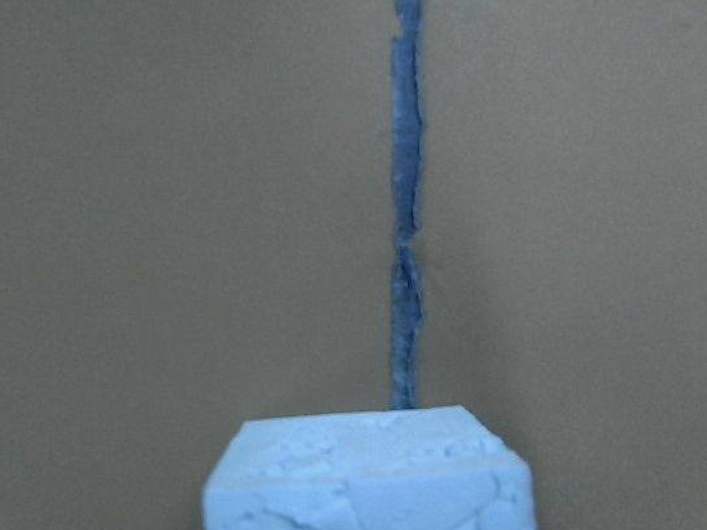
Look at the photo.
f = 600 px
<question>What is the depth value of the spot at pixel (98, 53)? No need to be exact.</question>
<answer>approx. 17 cm</answer>
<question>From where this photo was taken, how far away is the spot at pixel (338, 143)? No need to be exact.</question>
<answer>approx. 17 cm</answer>
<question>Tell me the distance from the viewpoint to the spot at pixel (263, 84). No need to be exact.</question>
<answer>approx. 17 cm</answer>
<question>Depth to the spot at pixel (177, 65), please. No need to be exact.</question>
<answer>approx. 17 cm</answer>
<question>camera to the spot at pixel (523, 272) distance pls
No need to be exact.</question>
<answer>approx. 18 cm</answer>
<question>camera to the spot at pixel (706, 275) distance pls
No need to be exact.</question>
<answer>approx. 18 cm</answer>
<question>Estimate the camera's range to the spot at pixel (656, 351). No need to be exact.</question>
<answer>approx. 18 cm</answer>
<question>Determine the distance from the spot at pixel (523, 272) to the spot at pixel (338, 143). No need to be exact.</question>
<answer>approx. 7 cm</answer>
